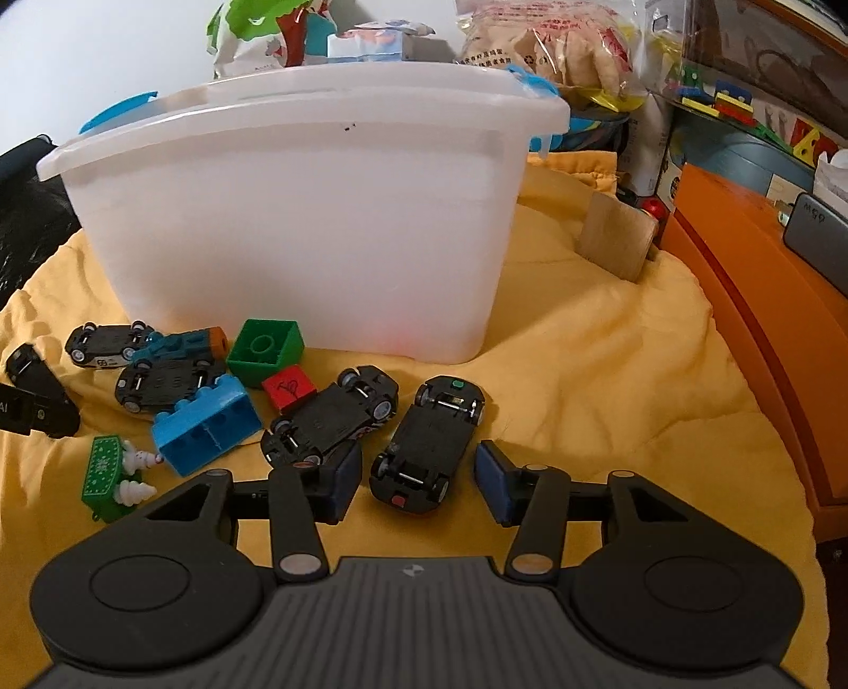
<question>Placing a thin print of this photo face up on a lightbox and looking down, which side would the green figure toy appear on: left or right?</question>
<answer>Left</answer>
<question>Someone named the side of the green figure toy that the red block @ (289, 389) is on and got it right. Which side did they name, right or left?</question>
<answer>Right</answer>
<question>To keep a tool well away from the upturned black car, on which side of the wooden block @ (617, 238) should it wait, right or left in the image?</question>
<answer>Right</answer>
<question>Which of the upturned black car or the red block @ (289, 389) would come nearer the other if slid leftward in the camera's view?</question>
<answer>The upturned black car</answer>
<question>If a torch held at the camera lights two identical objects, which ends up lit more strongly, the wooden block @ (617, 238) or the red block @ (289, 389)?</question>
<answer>The red block</answer>
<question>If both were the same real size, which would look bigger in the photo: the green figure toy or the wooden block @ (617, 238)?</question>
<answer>The green figure toy</answer>
